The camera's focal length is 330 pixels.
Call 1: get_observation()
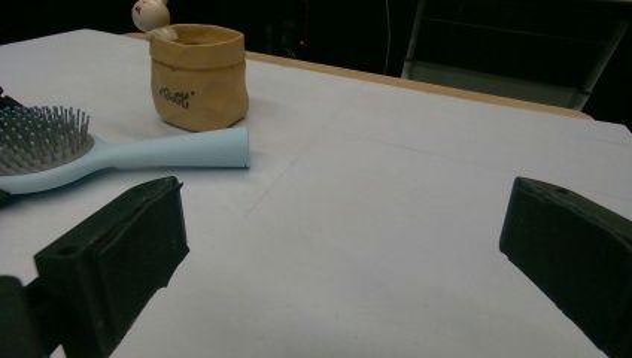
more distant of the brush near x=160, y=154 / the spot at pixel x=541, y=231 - The brush near x=160, y=154
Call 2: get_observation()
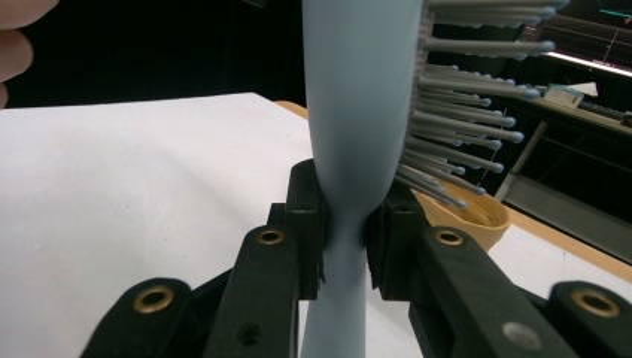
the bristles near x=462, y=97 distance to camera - 0.089 m
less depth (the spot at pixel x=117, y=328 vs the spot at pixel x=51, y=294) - The spot at pixel x=117, y=328
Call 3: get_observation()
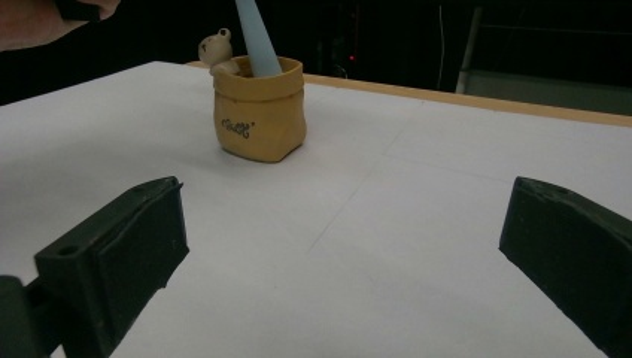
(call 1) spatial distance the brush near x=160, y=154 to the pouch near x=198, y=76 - 0.071 m
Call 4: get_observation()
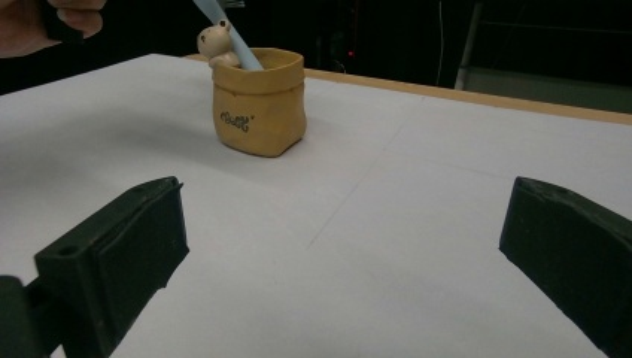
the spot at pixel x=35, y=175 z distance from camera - 0.271 m
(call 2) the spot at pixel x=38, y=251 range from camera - 0.202 m
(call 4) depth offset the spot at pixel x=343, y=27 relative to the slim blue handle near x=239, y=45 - 1.623 m
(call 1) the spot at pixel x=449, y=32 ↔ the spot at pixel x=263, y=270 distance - 1.625 m
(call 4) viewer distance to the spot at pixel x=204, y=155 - 0.291 m
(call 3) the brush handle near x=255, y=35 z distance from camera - 0.260 m
